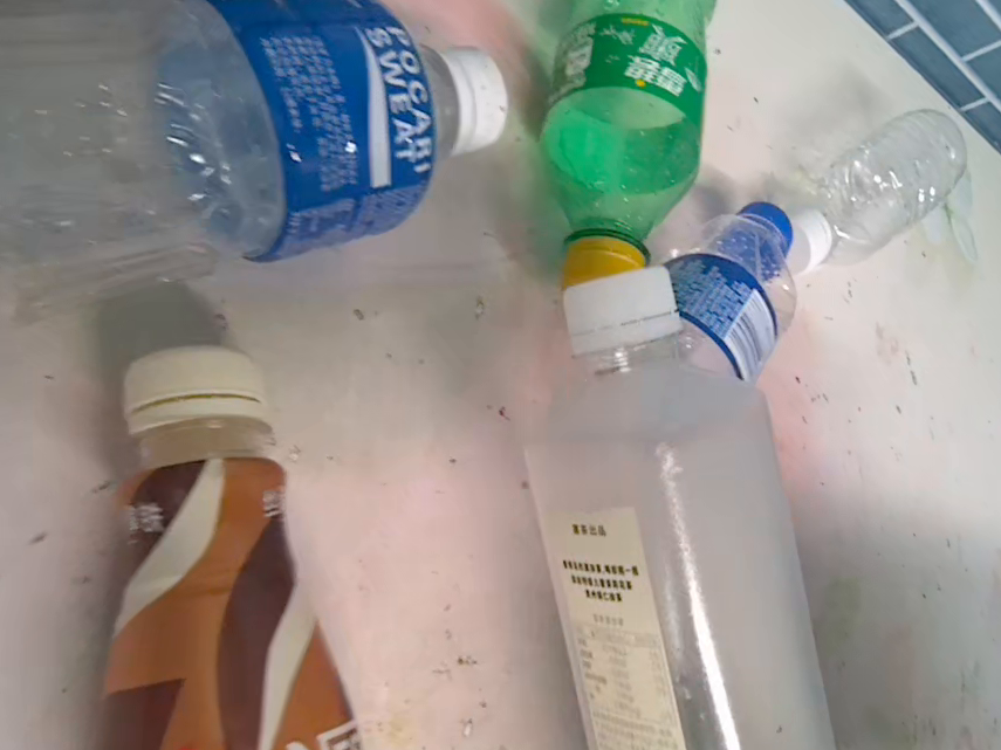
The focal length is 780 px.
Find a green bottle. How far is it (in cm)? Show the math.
Location: (618, 142)
Edges: (554, 81), (703, 97)
Span in pixels = √((703 − 554)² + (97 − 81)²) = 150 px
True span ≈ 5.6 cm
Depth = focal length × true span ÷ span in pixels = 780 × 5.6 ÷ 150 = 29.1 cm
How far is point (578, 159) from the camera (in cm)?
29.1
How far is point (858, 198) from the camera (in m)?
0.435
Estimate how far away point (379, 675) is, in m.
0.244
